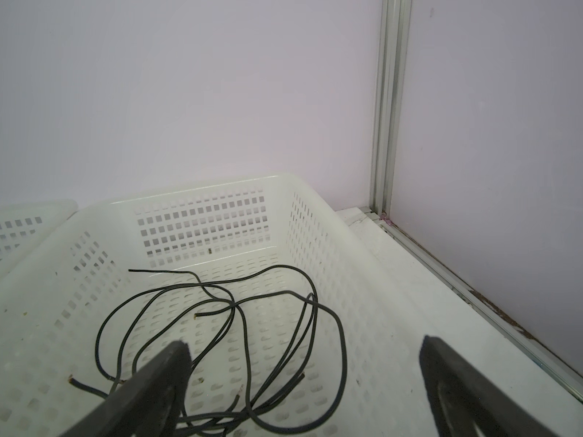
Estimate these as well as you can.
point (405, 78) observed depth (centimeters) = 38.5
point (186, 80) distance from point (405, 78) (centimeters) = 33.3
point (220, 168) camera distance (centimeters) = 39.7
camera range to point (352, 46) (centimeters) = 37.4
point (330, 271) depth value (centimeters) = 22.4
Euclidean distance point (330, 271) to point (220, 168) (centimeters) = 25.8
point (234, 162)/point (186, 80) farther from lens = point (234, 162)
